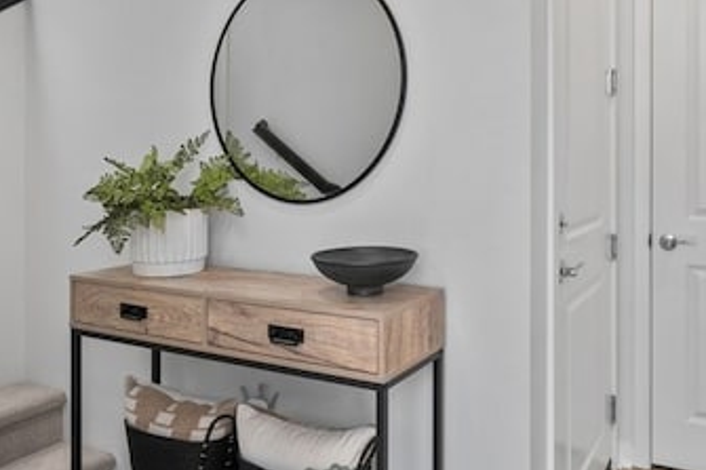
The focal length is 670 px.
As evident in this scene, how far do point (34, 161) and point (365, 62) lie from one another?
151 centimetres

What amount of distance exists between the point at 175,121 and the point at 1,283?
1.01 meters

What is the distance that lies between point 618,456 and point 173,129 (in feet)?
6.95

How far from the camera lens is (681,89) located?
96.1 inches

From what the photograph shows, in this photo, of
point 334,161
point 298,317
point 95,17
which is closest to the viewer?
point 298,317

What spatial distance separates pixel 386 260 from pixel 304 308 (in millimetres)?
233

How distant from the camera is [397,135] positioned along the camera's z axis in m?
1.86

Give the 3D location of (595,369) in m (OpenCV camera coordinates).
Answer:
(0.88, 0.48, 2.40)

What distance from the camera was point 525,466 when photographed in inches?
68.1

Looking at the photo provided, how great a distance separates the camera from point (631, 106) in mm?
2551

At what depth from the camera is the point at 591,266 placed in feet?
7.58

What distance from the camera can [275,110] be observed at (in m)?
2.08

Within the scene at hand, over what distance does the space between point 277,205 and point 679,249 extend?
157 centimetres

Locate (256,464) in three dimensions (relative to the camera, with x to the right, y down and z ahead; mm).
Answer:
(-235, 576, 1835)

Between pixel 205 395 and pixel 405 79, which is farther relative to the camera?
pixel 205 395

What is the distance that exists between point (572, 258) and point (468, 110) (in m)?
0.64

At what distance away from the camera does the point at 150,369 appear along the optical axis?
8.01 ft

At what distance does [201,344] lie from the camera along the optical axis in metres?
1.86

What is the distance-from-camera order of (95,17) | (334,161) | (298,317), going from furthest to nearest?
(95,17), (334,161), (298,317)

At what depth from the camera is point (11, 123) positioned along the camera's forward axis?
273cm

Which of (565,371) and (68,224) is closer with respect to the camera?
(565,371)

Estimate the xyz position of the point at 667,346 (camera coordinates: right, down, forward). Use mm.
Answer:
(1244, 441, 2586)
